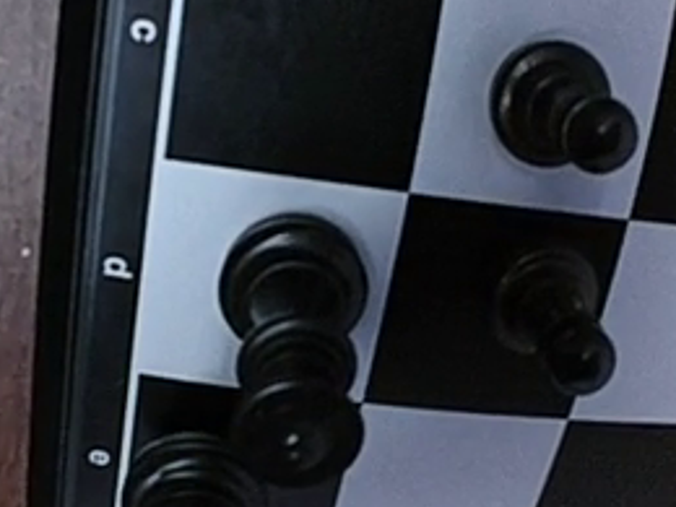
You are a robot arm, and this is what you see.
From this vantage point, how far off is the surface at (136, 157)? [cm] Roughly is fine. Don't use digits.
eleven centimetres

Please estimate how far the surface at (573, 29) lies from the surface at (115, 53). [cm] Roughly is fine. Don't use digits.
six centimetres

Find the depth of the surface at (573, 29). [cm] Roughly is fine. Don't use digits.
eleven centimetres

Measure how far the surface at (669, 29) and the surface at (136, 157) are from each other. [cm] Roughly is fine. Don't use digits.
seven centimetres

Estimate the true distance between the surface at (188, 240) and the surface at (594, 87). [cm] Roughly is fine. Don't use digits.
five centimetres

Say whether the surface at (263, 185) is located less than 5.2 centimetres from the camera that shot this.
no

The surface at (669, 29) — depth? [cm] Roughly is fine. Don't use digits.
eleven centimetres

